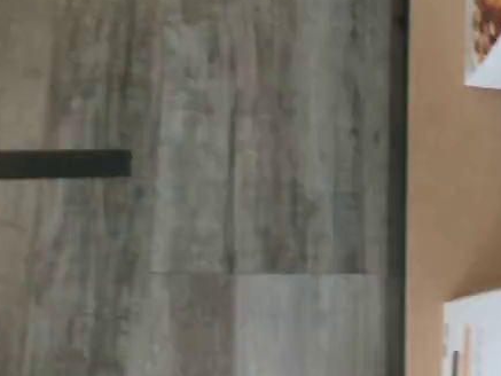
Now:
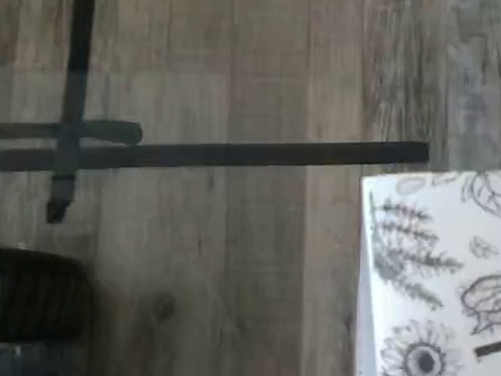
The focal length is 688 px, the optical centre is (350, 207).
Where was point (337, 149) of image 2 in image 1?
[9, 159]
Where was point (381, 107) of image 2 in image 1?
[72, 105]
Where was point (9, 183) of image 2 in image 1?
out of view
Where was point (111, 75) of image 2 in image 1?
out of view
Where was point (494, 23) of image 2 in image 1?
[227, 5]
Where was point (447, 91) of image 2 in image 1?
[161, 87]
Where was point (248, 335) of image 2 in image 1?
out of view
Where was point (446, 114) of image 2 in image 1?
[158, 116]
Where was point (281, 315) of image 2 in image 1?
out of view
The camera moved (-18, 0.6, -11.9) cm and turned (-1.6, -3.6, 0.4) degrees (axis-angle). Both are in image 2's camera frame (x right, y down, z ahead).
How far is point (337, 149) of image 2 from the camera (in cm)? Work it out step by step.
Same point in image 1: (9, 159)
Lens distortion: small
With the camera's turn undone = (9, 159) rotated by (1.6, 3.6, -0.4) degrees = (60, 143)
Shift in x = 60 - 337 = -277 px
Pixels from centre = 60 - 350 = -290 px
Depth = (focal length * move right - pixels from centre * move ahead) / shift = (688 * (-18) - (-290) * (-11.9)) / (-277) = (-12384 - 3451) / (-277) = -15835 / (-277) = 57.2 cm
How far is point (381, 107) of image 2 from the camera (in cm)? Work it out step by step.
Same point in image 1: (72, 105)
Lens distortion: small
With the camera's turn undone = (72, 105) rotated by (1.6, 3.6, -0.4) degrees = (119, 90)
Shift in x = 119 - 381 = -262 px
Pixels from centre = 119 - 350 = -231 px
Depth = (focal length * move right - pixels from centre * move ahead) / shift = (688 * (-18) - (-231) * (-11.9)) / (-262) = (-12384 - 2748.9) / (-262) = -15132.9 / (-262) = 57.8 cm
